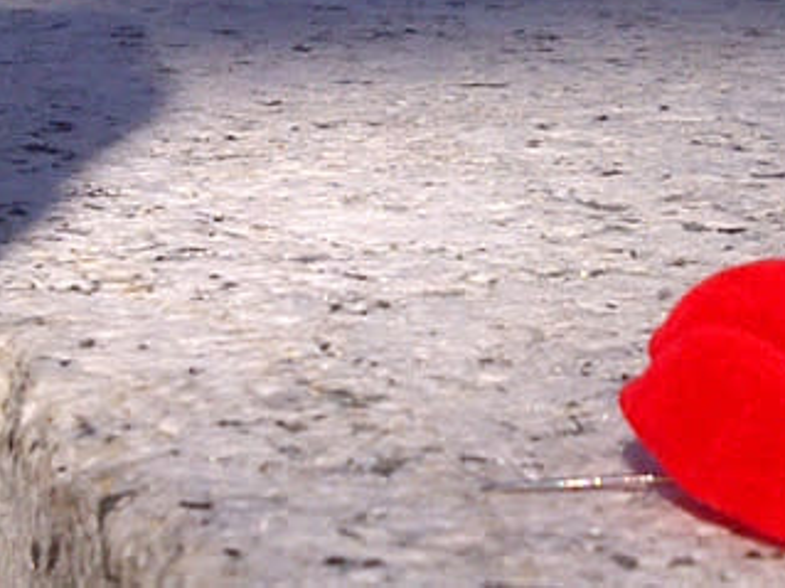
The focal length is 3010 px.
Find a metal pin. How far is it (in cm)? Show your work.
Position in the image: (579, 483)
Edge pixels: (481, 488), (670, 480)
Apparent size = √((670 − 481)² + (488 − 480)²) = 189 px
Actual size ≈ 1.3 cm
Distance = focal length × actual size / apparent size = 3010 × 1.3 / 189 = 20.7 cm
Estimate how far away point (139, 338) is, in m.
0.23
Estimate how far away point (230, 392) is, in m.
0.22
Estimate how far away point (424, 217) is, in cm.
27.0
